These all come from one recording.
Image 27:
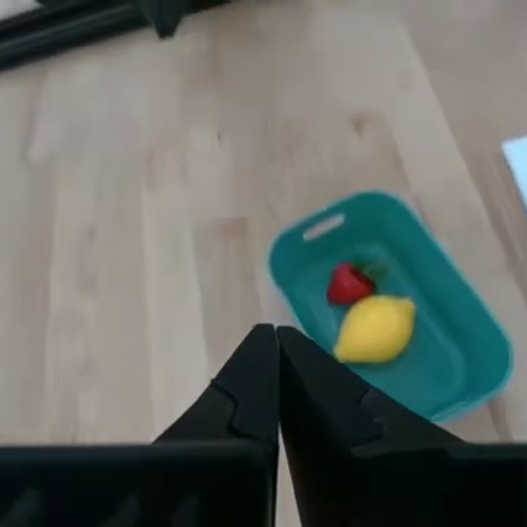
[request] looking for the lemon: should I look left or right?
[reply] right
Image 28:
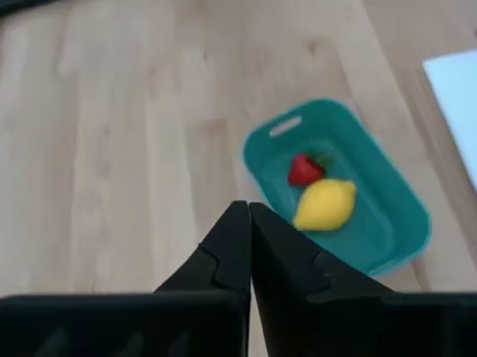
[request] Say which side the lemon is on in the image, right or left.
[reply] right
